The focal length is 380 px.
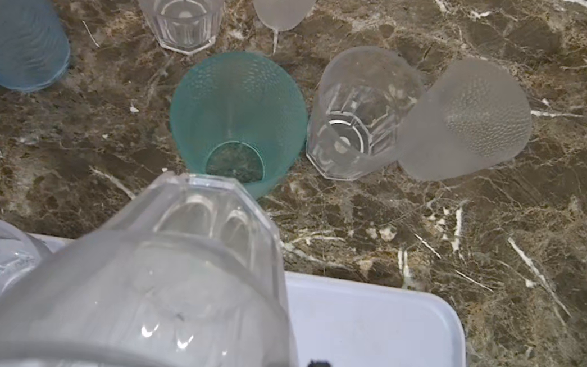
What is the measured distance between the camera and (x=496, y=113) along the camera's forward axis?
0.280m

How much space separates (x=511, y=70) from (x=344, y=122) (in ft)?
0.705

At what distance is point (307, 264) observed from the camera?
0.321m

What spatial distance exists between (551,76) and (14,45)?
51.1 cm

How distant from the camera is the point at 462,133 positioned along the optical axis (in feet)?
0.891

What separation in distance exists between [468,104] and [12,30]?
1.047ft

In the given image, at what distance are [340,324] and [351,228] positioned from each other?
0.075 metres

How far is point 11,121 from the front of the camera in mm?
305

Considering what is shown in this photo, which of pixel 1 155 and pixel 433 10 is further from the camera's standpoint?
pixel 433 10

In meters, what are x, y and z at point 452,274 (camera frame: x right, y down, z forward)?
(0.144, 0.077, 0.343)

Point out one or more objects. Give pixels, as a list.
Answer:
- held glass (167, 304)
- teal glass (237, 116)

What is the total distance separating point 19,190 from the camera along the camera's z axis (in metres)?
0.294

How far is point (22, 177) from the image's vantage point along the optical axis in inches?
11.68

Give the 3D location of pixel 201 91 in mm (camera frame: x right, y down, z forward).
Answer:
(-54, -51, 222)

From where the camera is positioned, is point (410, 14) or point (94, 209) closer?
point (94, 209)

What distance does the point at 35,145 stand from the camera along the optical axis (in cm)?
30.4

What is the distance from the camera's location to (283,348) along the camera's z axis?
8.4cm

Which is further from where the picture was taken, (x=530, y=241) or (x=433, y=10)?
(x=433, y=10)
